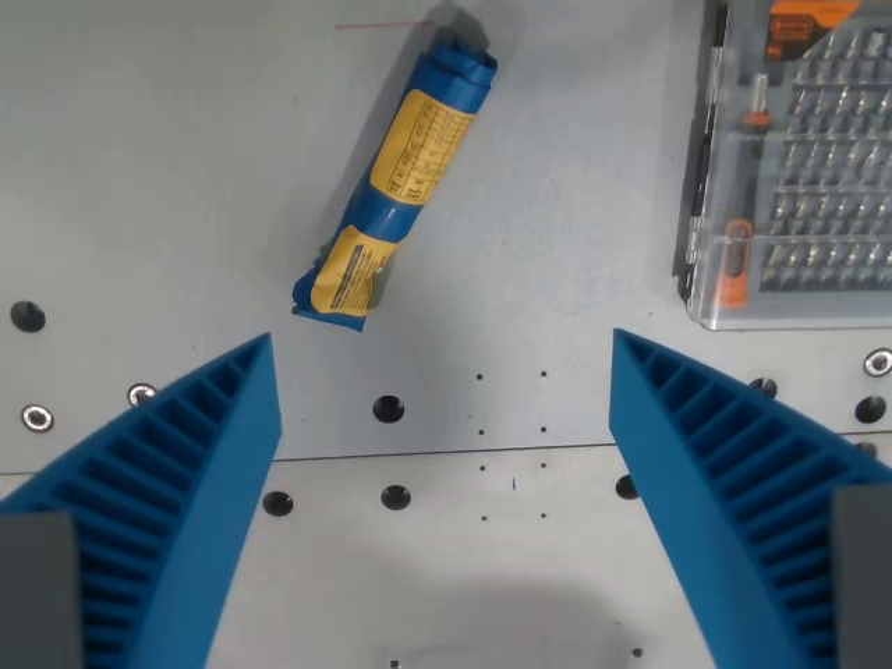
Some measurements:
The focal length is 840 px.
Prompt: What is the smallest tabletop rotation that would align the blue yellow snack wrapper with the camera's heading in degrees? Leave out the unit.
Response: 30

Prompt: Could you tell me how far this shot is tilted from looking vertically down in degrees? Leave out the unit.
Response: 25

